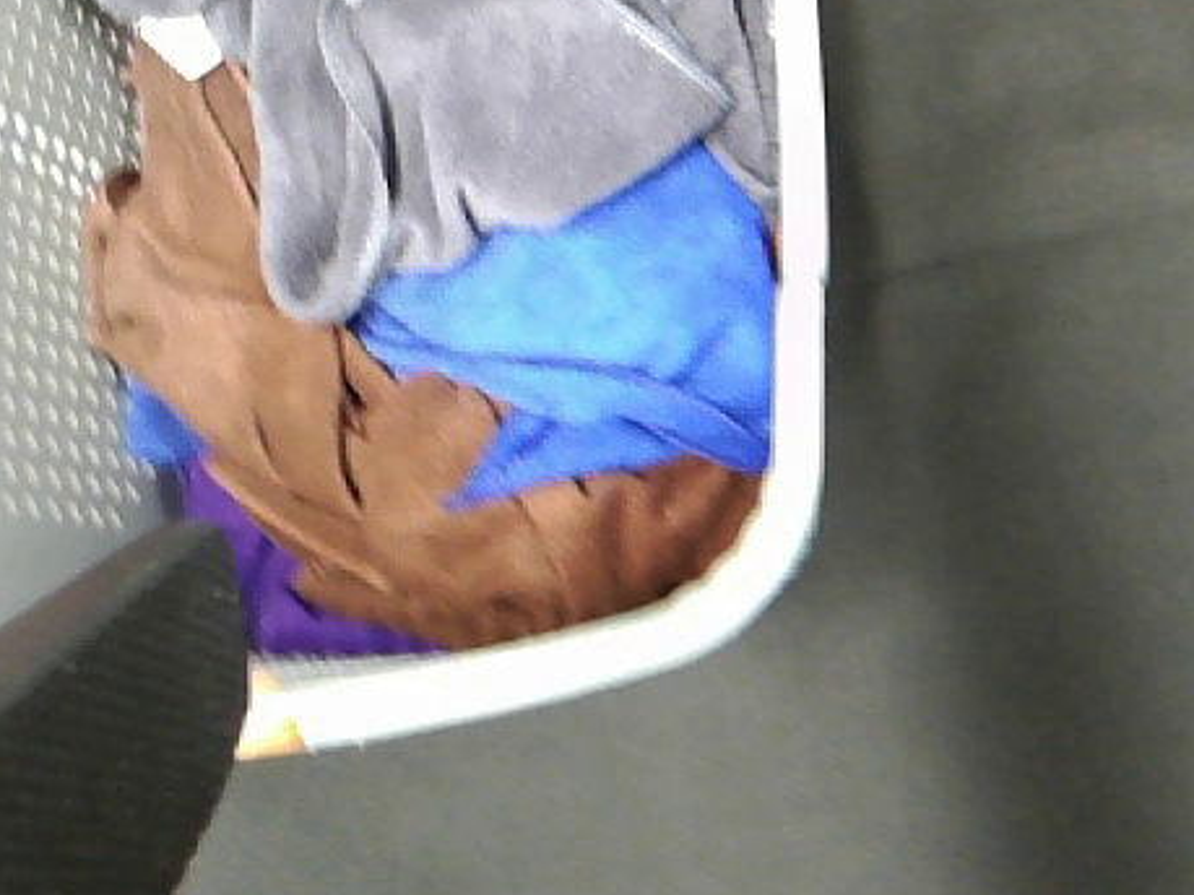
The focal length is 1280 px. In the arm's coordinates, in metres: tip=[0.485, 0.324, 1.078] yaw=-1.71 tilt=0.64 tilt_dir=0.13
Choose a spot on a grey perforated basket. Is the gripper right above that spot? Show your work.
Grey perforated basket: pixel (794, 165)
Spot straight below the gripper: (903, 600)
Offset right in the picture ≈ -0.017 m
Offset up in the picture ≈ 0.107 m
Picture right, in the arm's axes = (cos(yaw), sin(yaw)) = (cos(-1.71), sin(-1.71)) = (-0.139, -0.990)
Picture up, in the arm's axes = (-sin(yaw), cos(yaw)) = (0.990, -0.139)
Move = offset right × picture right + offset up × picture up = -0.017 × (-0.139, -0.990) + 0.107 × (0.990, -0.139) = (0.108, 0.002) m
Target = tip + move = (0.485, 0.324) + (0.108, 0.002) = (0.593, 0.326) m
Distance to move = √(0.108² + 0.002²) = 0.108 m
Lined up (within 0.02 m)? 0.108 ≥ 0.02, so no
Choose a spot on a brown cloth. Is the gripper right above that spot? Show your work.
Brown cloth: pixel (303, 401)
Spot straight below the gripper: (903, 600)
Offset right in the picture ≈ -0.199 m
Offset up in the picture ≈ 0.064 m
Picture right, in the arm's axes = (cos(yaw), sin(yaw)) = (cos(-1.71), sin(-1.71)) = (-0.139, -0.990)
Picture up, in the arm's axes = (-sin(yaw), cos(yaw)) = (0.990, -0.139)
Move = offset right × picture right + offset up × picture up = -0.199 × (-0.139, -0.990) + 0.064 × (0.990, -0.139) = (0.091, 0.188) m
Target = tip + move = (0.485, 0.324) + (0.091, 0.188) = (0.576, 0.512) m
Distance to move = √(0.091² + 0.188²) = 0.209 m
Lined up (within 0.02 m)? 0.209 ≥ 0.02, so no
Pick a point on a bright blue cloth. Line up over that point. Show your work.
Bright blue cloth: pixel (599, 334)
Spot straight below the gripper: (903, 600)
Offset right in the picture ≈ -0.093 m
Offset up in the picture ≈ 0.083 m
Picture right, in the arm's axes = (cos(yaw), sin(yaw)) = (cos(-1.71), sin(-1.71)) = (-0.139, -0.990)
Picture up, in the arm's axes = (-sin(yaw), cos(yaw)) = (0.990, -0.139)
Move = offset right × picture right + offset up × picture up = -0.093 × (-0.139, -0.990) + 0.083 × (0.990, -0.139) = (0.095, 0.081) m
Target = tip + move = (0.485, 0.324) + (0.095, 0.081) = (0.580, 0.405) m
Distance to move = √(0.095² + 0.081²) = 0.125 m
Lined up before the move (within 0.02 m)? 0.125 ≥ 0.02, so no
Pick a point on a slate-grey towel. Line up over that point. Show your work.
Slate-grey towel: pixel (495, 48)
Spot straight below the gripper: (903, 600)
Offset right in the picture ≈ -0.124 m
Offset up in the picture ≈ 0.174 m
Picture right, in the arm's axes = (cos(yaw), sin(yaw)) = (cos(-1.71), sin(-1.71)) = (-0.139, -0.990)
Picture up, in the arm's axes = (-sin(yaw), cos(yaw)) = (0.990, -0.139)
Move = offset right × picture right + offset up × picture up = -0.124 × (-0.139, -0.990) + 0.174 × (0.990, -0.139) = (0.189, 0.099) m
Target = tip + move = (0.485, 0.324) + (0.189, 0.099) = (0.674, 0.423) m
Distance to move = √(0.189² + 0.099²) = 0.213 m
Lined up before the move (within 0.02 m)? 0.213 ≥ 0.02, so no
